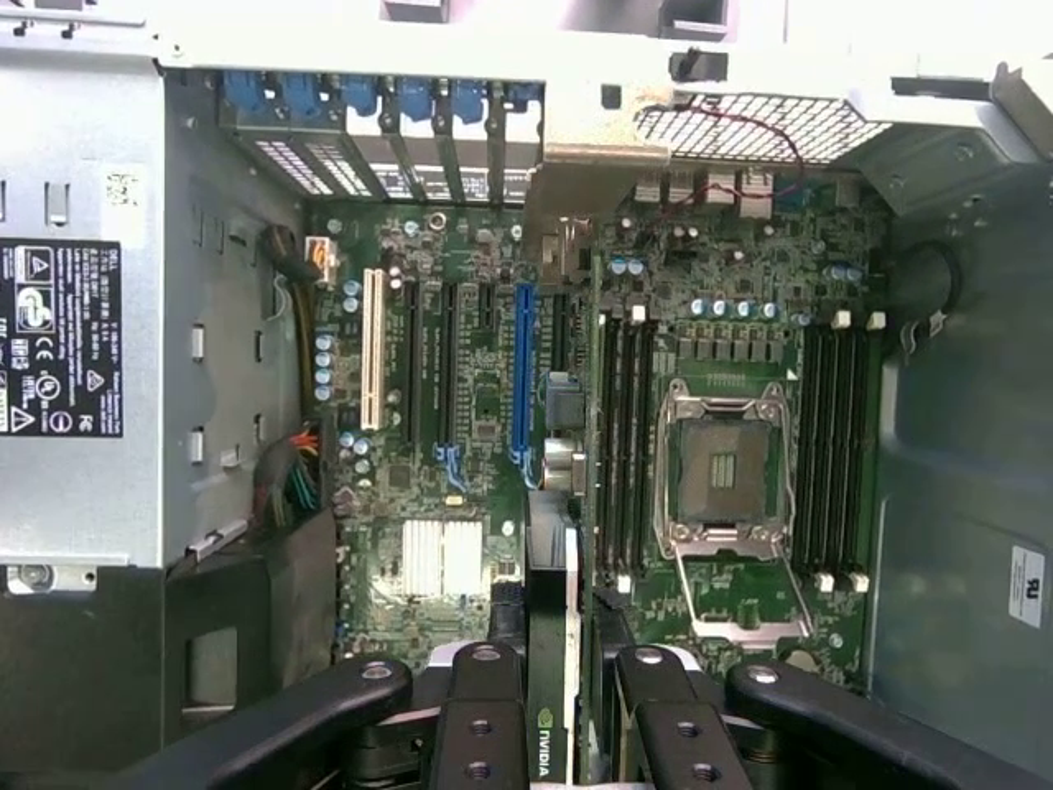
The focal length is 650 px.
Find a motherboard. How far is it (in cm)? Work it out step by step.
Location: (667, 371)
Opposite edges: (319, 412), (874, 433)
Span in the image = sqrt((874 - 319)**2 + (433 - 412)**2) = 555 px
Real span ~ 31.4 cm
Distance = focal length * real span / span in the image = 650 * 31.4 / 555 = 36.8 cm
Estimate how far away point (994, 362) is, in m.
0.284
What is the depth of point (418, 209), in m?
0.356
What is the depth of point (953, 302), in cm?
31.3
